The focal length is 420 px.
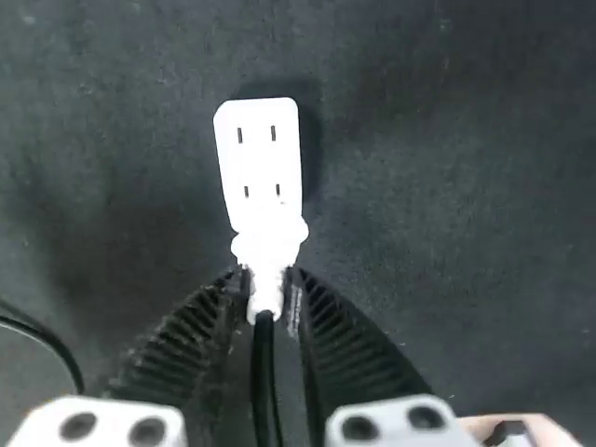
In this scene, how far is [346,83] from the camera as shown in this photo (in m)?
0.159

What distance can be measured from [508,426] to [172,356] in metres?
0.242

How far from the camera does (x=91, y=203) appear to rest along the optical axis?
188mm

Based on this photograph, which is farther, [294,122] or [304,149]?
[304,149]

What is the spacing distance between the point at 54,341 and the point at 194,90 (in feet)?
0.537

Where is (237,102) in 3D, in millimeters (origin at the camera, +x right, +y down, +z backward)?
(-19, -40, -147)

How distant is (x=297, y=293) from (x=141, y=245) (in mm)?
107

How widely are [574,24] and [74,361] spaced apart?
0.282 metres

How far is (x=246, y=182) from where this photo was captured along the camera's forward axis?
0.510 ft

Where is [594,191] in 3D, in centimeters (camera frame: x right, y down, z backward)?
(12.7, -1.1, -17.8)

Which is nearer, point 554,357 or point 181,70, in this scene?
point 181,70

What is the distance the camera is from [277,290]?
0.429 feet

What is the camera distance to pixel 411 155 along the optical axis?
0.567ft

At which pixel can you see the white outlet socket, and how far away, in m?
(259, 167), 0.153 m

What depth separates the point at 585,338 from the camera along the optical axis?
0.220 m

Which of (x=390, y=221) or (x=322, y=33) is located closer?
(x=322, y=33)

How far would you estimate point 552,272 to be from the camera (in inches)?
7.88

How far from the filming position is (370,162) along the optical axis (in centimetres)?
17.5
